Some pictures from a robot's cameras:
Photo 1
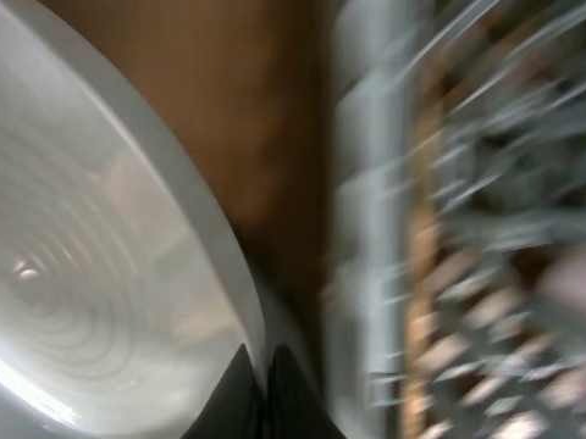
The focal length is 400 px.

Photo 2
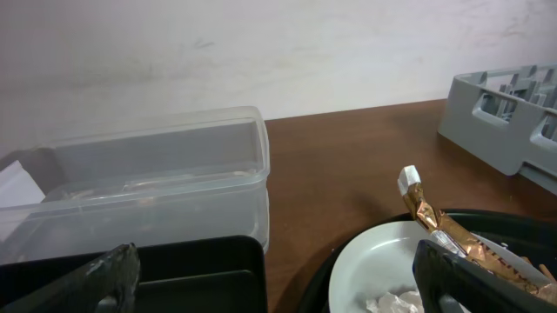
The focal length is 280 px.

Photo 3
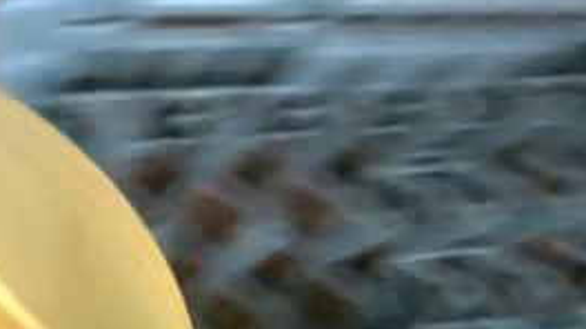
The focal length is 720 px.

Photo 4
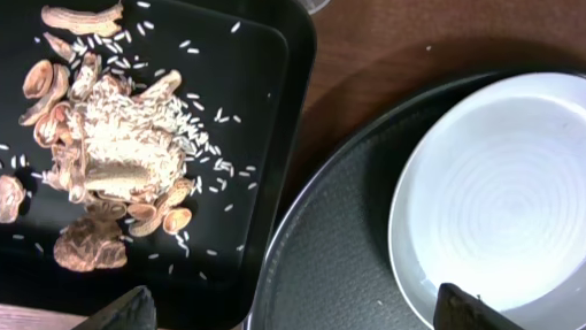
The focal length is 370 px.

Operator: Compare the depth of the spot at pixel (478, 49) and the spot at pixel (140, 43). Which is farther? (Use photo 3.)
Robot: The spot at pixel (478, 49)
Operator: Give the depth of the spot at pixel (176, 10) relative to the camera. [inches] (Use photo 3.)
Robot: 13.3 in
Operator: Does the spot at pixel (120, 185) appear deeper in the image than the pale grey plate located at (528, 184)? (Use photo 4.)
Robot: No
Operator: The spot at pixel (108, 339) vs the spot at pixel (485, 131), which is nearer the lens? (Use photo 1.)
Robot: The spot at pixel (108, 339)
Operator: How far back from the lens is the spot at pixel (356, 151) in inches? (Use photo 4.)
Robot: 9.4 in
